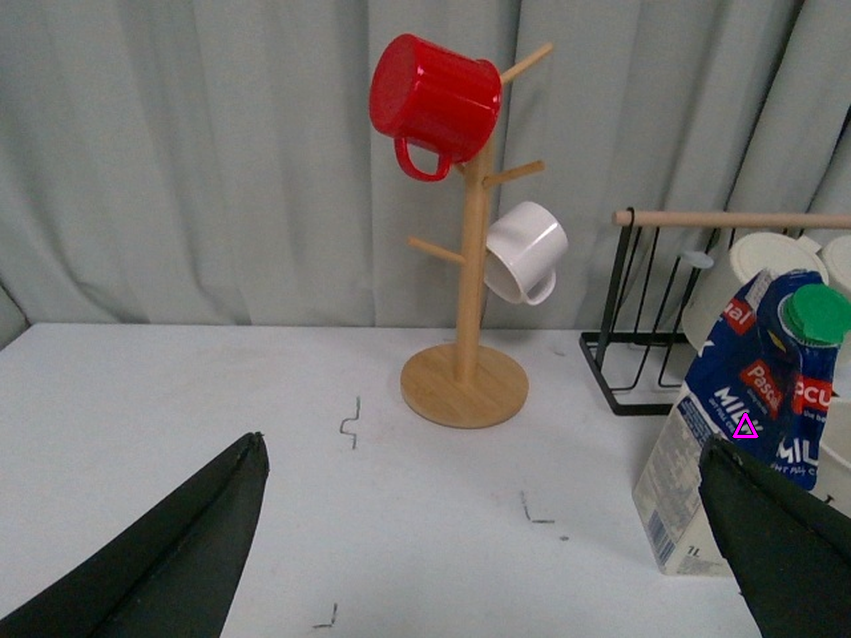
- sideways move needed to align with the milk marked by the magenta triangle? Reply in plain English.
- For the milk marked by the magenta triangle: 18.2 centimeters right.
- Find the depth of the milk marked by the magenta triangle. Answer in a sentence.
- It's about 31.4 centimeters away.
